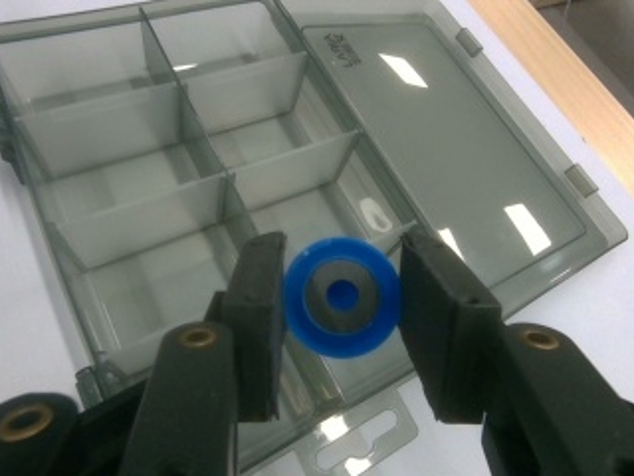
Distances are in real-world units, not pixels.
- Straight-line distance, the spot at (12,387) to the spot at (272,221)?
- Around 123 mm.
- What's the depth of the spot at (12,387) in this frame?
- About 153 mm from the camera.
- How far is the spot at (167,76) away from the spot at (183,129)?
- Close to 24 mm.
- Camera-to-spot at (462,145) range?
- 260 mm or so.
- Depth check: which is nearer the camera, the spot at (351,94) or the spot at (48,177)?
- It's the spot at (48,177).
- More than 110 mm between the camera and the spot at (272,221)?
- Yes.
- Checking: how far is the spot at (462,145) from the spot at (351,94)?
- 73 mm or so.
- How far away does the spot at (183,129) sit from the point where this was shot?
- Approximately 198 mm.
